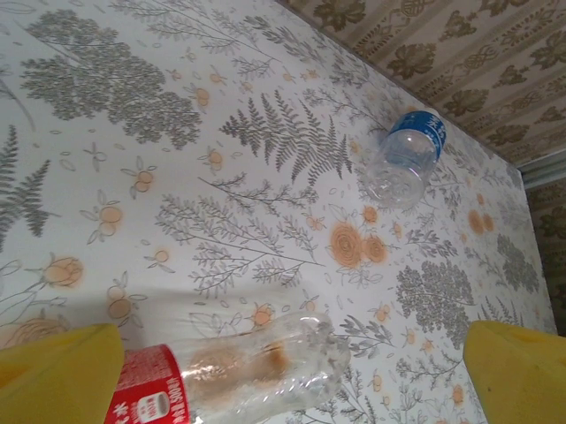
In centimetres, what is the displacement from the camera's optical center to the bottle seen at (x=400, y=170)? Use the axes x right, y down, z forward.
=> 12.5, -4.7, 37.6
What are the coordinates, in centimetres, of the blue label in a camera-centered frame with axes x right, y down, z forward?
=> 15.4, -10.4, 39.0
